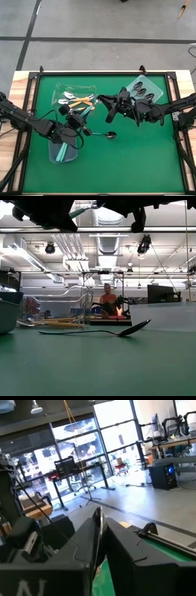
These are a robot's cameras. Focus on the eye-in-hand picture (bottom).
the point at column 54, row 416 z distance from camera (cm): 429
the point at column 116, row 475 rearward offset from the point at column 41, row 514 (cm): 361
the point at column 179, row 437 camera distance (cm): 356
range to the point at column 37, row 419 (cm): 415
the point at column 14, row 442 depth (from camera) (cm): 405
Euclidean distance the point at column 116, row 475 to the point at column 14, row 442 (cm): 280
